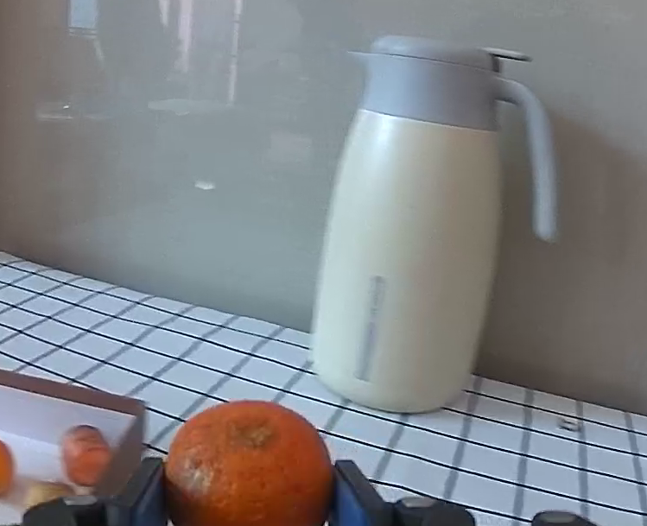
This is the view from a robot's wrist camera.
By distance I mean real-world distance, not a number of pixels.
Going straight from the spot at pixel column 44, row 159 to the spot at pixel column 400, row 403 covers 49 centimetres.
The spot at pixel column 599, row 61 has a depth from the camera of 50 centimetres.
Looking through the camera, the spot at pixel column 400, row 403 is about 48 centimetres away.
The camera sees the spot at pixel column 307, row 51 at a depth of 58 centimetres.
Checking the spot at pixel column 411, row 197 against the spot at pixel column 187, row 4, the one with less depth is the spot at pixel column 411, row 197.
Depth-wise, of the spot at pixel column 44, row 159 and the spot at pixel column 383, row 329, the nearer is the spot at pixel column 383, row 329.
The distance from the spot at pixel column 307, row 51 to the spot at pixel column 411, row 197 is 21 centimetres.
